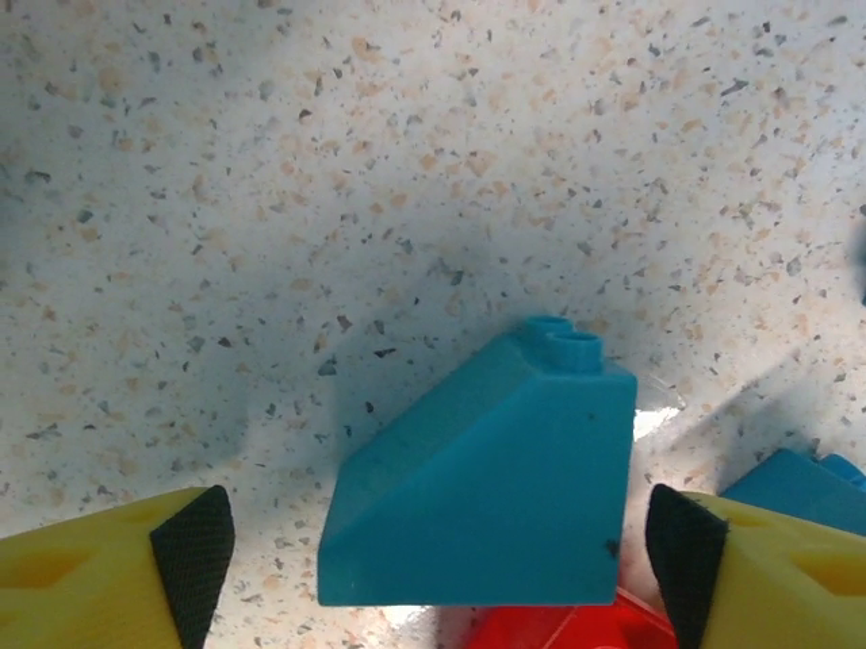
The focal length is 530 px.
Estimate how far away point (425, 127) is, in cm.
10.0
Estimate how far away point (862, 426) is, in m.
0.114
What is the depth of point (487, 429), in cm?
7.9
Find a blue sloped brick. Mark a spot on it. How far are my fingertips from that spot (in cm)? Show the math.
Where the fingertips would meet: at (440, 517), depth ≈ 9.3 cm
Blue sloped brick: at (481, 487), depth ≈ 7.9 cm
Ahead = object depth − fingertip depth = 7.9 − 9.3 = -1.4 cm
Right of the fingertips ≈ 0.6 cm
Down from the fingertips ≈ -1.0 cm
Total distance = √(ahead² + right² + down²) = √((-1.4)² + 0.6² + (-1.0)²) = 1.8 cm
